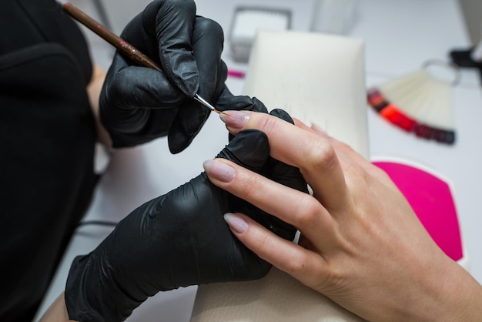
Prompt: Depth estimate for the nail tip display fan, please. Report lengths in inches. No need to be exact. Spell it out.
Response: Sixteen inches

